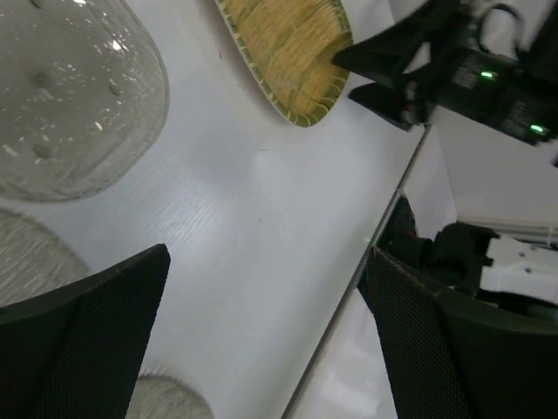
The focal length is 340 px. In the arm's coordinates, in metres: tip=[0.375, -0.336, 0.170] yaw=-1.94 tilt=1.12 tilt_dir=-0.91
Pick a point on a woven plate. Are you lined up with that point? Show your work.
Woven plate: pixel (289, 41)
Where the gripper would land if lowered vertically: (125, 234)
Offset right in the image ≈ 0.164 m
Offset up in the image ≈ 0.196 m
Image right, in the arm's axes = (cos(yaw), sin(yaw)) = (cos(-1.94), sin(-1.94)) = (-0.361, -0.933)
Image up, in the arm's axes = (-sin(yaw), cos(yaw)) = (0.933, -0.361)
Move = offset right × image right + offset up × image up = 0.164 × (-0.361, -0.933) + 0.196 × (0.933, -0.361) = (0.124, -0.224) m
Target = tip + move = (0.375, -0.336) + (0.124, -0.224) = (0.499, -0.560) m
Distance to move = √(0.124² + (-0.224)²) = 0.256 m
Lined up (within 0.02 m)? 0.256 ≥ 0.02, so no
